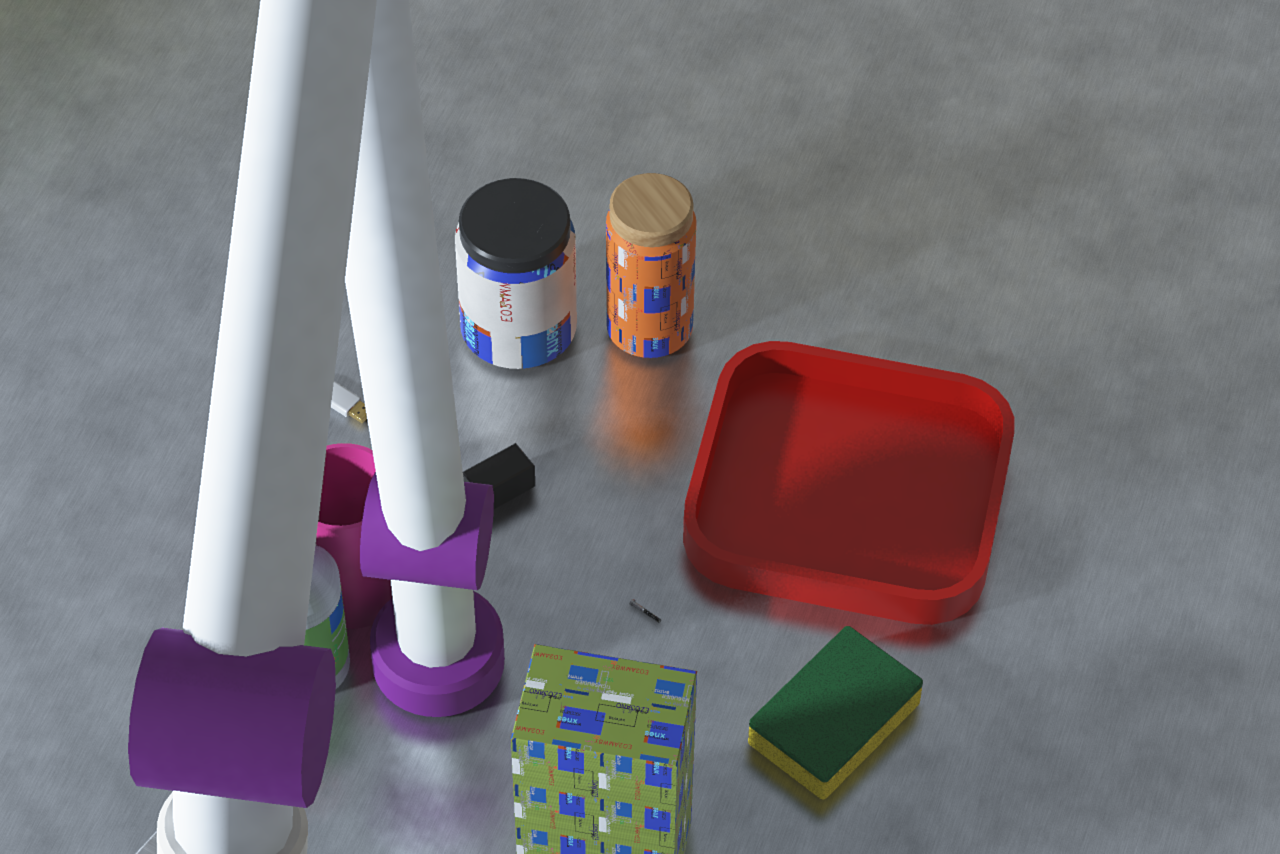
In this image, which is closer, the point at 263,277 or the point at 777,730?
the point at 263,277

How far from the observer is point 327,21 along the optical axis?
133.2 cm

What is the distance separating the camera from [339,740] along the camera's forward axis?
1.990 metres

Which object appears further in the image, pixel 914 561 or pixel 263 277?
pixel 914 561

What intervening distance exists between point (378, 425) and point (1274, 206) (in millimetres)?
803

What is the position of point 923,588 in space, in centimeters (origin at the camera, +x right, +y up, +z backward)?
(18.7, -10.6, -205.8)

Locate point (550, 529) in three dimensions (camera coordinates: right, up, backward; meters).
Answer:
(-0.060, -0.068, -2.088)

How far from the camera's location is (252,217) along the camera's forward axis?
1.310 meters

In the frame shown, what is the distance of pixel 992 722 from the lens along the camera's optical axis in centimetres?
200.1

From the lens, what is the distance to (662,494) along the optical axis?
2.106 meters

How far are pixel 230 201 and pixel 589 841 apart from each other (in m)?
0.628

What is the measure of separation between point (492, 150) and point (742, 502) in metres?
0.363

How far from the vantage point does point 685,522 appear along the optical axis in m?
2.056

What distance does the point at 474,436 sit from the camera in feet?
7.000

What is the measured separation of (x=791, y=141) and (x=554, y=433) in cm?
31.7

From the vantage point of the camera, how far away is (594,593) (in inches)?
81.01

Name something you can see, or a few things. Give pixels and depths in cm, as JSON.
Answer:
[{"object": "sponge", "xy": [835, 712], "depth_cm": 197.2}, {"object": "box", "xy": [603, 755], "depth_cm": 178.0}]

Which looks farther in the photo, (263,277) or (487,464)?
(487,464)
